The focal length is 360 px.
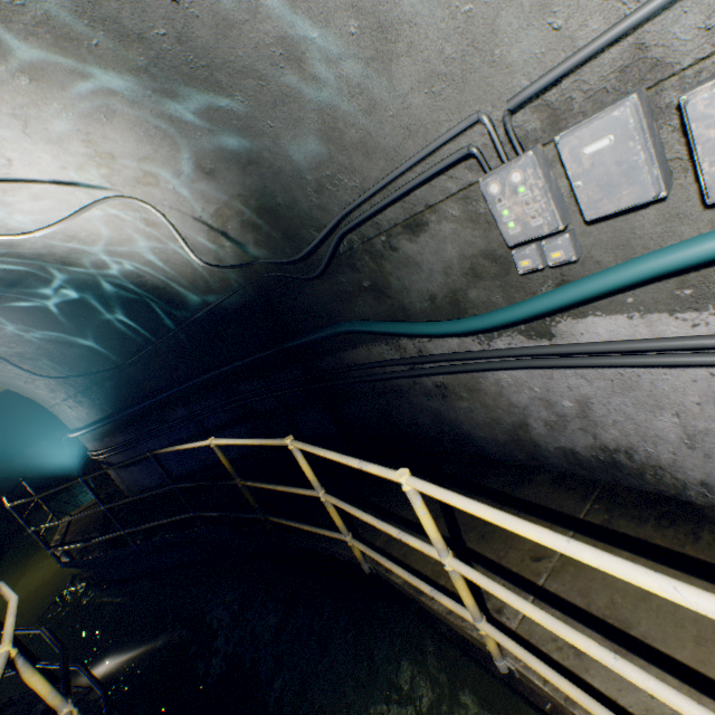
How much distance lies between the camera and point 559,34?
4.41 feet

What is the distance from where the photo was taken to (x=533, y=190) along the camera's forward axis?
5.55 ft

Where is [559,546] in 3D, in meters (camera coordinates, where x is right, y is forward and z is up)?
(0.57, 1.01, -0.53)

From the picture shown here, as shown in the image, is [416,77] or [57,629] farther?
[57,629]

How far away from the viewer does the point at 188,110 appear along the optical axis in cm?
223

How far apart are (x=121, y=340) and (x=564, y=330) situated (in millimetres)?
5578

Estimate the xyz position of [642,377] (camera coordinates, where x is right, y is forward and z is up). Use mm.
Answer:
(1589, 1990, -109)

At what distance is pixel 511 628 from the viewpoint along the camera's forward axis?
2006 mm

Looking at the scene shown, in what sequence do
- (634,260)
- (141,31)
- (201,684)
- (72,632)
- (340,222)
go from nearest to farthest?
(634,260) < (141,31) < (340,222) < (201,684) < (72,632)

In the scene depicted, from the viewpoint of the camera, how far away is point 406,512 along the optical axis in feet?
10.5

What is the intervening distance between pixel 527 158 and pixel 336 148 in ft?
3.82

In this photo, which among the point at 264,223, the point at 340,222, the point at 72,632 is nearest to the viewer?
the point at 340,222

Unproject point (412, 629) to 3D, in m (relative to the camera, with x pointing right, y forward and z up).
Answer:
(0.48, 3.13, -2.38)

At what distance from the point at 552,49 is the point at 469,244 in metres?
1.01

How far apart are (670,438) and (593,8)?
2111 mm

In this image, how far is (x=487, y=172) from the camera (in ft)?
6.09

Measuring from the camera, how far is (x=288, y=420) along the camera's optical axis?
16.8ft

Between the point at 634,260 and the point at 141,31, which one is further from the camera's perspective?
the point at 141,31

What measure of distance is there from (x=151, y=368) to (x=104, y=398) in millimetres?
1173

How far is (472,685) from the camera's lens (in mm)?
2586

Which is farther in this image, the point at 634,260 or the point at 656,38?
the point at 634,260

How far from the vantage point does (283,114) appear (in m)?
2.14

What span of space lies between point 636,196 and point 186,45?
87.7 inches
